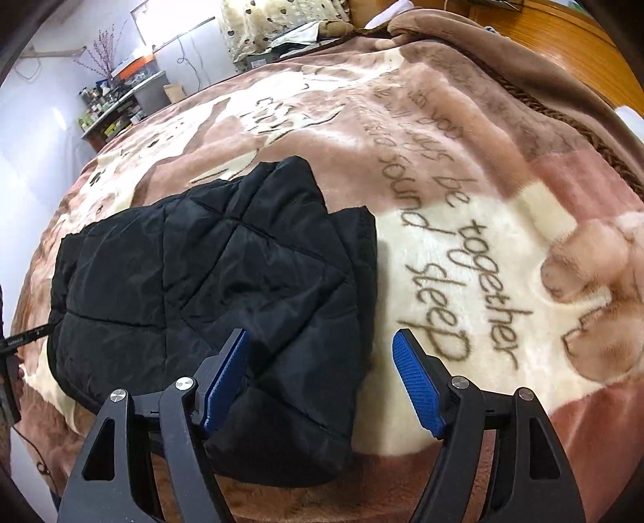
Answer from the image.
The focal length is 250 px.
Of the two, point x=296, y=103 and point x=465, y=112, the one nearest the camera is point x=465, y=112.
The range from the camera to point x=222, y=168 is 39 cm.
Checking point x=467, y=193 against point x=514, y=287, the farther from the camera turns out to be point x=467, y=193.
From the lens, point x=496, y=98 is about 24 cm away.
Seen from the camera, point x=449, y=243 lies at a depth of 23 cm.
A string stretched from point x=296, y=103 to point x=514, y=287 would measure 53 cm.
